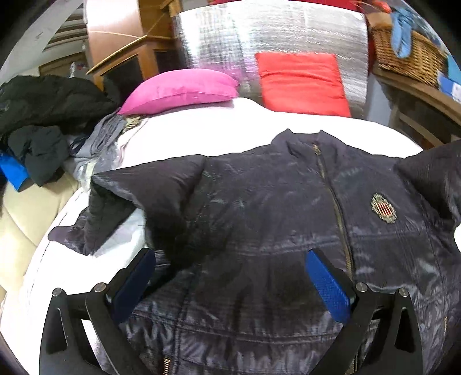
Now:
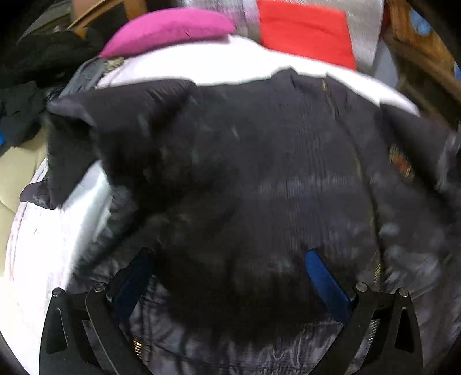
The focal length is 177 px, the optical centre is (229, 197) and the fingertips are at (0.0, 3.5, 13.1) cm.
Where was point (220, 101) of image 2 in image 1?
[228, 174]
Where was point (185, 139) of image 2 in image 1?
[203, 211]
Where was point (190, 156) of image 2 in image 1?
[208, 225]
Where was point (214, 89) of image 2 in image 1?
[222, 160]
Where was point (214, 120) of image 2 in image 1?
[224, 192]
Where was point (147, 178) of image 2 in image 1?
[177, 243]
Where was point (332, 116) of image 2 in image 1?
[321, 176]
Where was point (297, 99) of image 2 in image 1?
[291, 165]
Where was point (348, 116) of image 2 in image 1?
[337, 172]
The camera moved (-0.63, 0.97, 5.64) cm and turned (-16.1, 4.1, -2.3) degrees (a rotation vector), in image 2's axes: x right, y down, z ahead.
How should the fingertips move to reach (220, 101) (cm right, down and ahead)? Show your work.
Same point in image 1: (228, 174)
Lens distortion: too large to triangulate
Depth ≈ 21.4 cm
Right of the camera ≈ -1.3 cm
Down from the camera ≈ -13.0 cm
From the fingertips = (right, down, depth) - fingertips = (-1.3, -13.0, 21.4) - (0.0, 3.5, 13.1) = (-1.3, -16.5, 8.3) cm
If I closed now, would that point be between the fingertips? no
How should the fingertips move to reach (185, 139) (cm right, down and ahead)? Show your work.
Same point in image 1: (203, 211)
Lens distortion: too large to triangulate
Depth ≈ 17.5 cm
Right of the camera ≈ -4.6 cm
Down from the camera ≈ -6.1 cm
From the fingertips = (right, down, depth) - fingertips = (-4.6, -6.1, 17.5) - (0.0, 3.5, 13.1) = (-4.6, -9.6, 4.4) cm
If I closed now, would that point be between the fingertips? no
